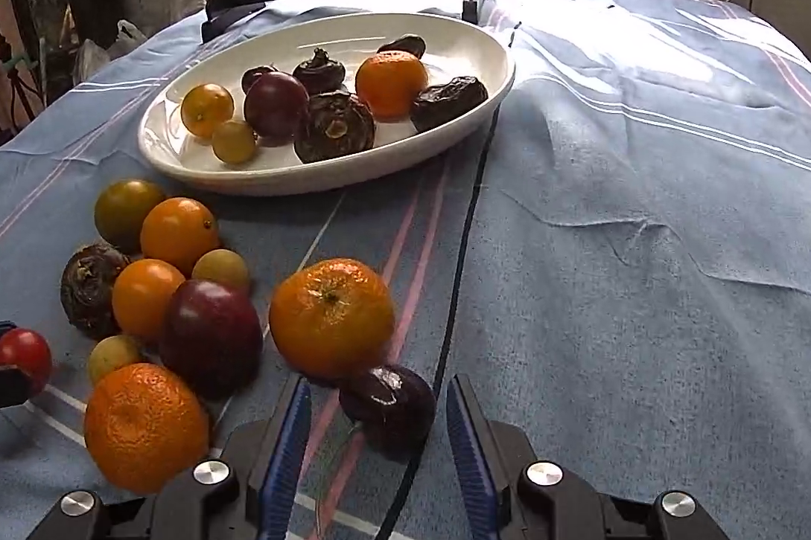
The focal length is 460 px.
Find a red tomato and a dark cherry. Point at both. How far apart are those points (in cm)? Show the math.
Red tomato: pixel (21, 352), depth ≈ 14.5 cm
Dark cherry: pixel (389, 408), depth ≈ 12.9 cm
Offset across the image ≈ 15.1 cm
Depth offset = 14.5 - 12.9 = 1.6 cm
Straight-line distance = √(offset across the image² + depth offset²) = √(15.1² + 1.6²) = 15.2 cm
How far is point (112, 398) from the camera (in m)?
0.124
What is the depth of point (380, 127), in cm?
26.9
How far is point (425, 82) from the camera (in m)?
0.263
